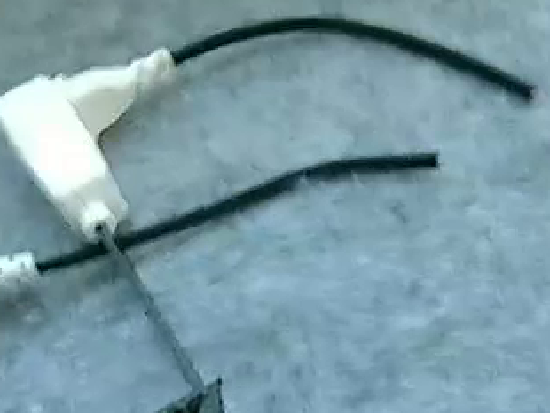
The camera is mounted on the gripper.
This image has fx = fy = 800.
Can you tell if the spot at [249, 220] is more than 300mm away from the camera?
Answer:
no
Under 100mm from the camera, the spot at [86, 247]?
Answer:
no
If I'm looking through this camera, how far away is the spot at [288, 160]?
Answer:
about 252mm
